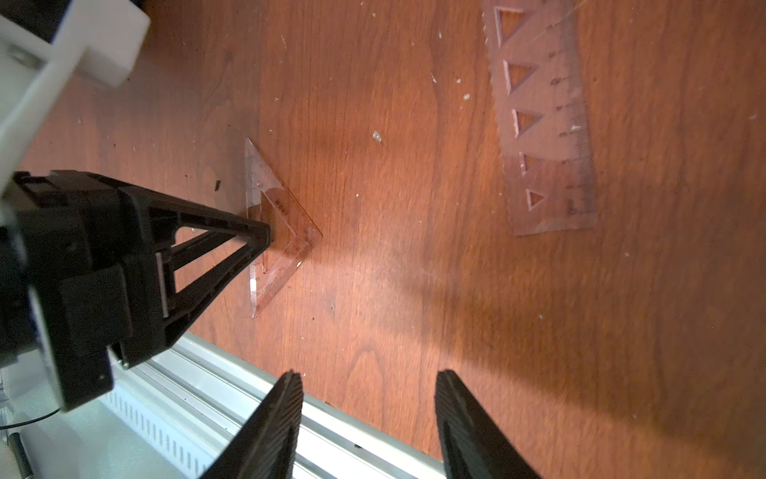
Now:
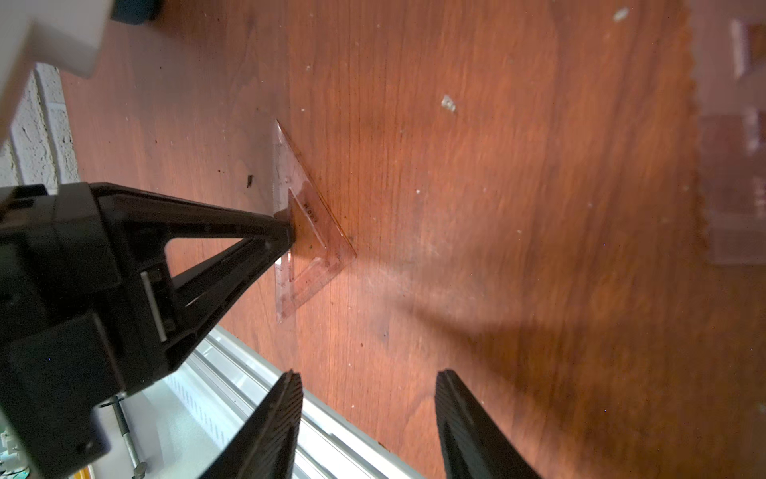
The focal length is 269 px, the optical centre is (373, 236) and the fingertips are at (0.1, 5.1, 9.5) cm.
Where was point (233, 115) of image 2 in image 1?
[205, 129]
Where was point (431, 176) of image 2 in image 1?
[366, 185]
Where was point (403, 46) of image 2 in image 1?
[348, 95]
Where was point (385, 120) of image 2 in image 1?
[334, 144]
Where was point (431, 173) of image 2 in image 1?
[366, 182]
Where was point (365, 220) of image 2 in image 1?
[318, 216]
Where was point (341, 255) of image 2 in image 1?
[309, 238]
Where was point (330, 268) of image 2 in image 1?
[299, 253]
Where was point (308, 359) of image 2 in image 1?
[266, 340]
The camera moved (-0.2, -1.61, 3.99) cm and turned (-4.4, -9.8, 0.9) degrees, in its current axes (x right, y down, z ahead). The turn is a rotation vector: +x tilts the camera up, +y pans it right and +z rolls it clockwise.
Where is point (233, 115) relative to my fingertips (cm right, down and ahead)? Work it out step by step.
Same point in image 1: (205, 129)
Lens distortion: small
Corrected for the turn = (205, 129) rotated by (4.4, 9.8, -0.9) degrees = (258, 117)
Shift in x = 258 - 233 = 25 px
Pixels from centre = 258 - 373 = -115 px
Depth = (focal length * move right - pixels from centre * move ahead) / shift = (269 * (-0.2) - (-115) * 3.99) / 25 = (-53.8 - (-458.85)) / 25 = 405.05 / 25 = 16.2 cm
Right of the camera ≈ -8.5 cm
Down from the camera ≈ -6.8 cm
From the fingertips = (right, down, depth) - fingertips = (-8.5, -6.8, 16.2) - (0.1, 5.1, 9.5) = (-8.6, -11.9, 6.7) cm
Between the fingers? no
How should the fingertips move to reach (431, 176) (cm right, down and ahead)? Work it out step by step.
Same point in image 1: (366, 185)
Lens distortion: small
Corrected for the turn = (366, 185) rotated by (4.4, 9.8, -0.9) degrees = (412, 162)
Shift in x = 412 - 431 = -19 px
Pixels from centre = 412 - 373 = 39 px
Depth = (focal length * move right - pixels from centre * move ahead) / shift = (269 * (-0.2) - 39 * 3.99) / (-19) = (-53.8 - 155.61) / (-19) = -209.41 / (-19) = 11.0 cm
Right of the camera ≈ 2.4 cm
Down from the camera ≈ -2.3 cm
From the fingertips = (right, down, depth) - fingertips = (2.4, -2.3, 11.0) - (0.1, 5.1, 9.5) = (2.3, -7.4, 1.5) cm
Between the fingers? no
